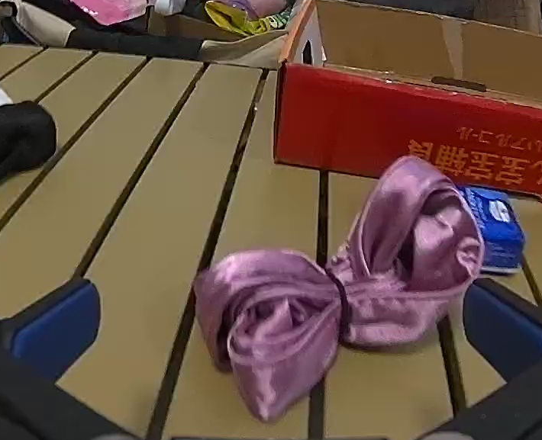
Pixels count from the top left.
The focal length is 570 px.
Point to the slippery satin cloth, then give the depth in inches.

<342, 282>, 9.7 inches

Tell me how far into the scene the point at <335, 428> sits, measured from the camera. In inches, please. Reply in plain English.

Measured from the camera, the point at <335, 428> is 8.6 inches away.

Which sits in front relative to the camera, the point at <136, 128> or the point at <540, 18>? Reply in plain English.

Between the point at <136, 128> and the point at <540, 18>, the one that comes first in depth is the point at <136, 128>.

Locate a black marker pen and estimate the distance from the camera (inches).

I can't spot any black marker pen.

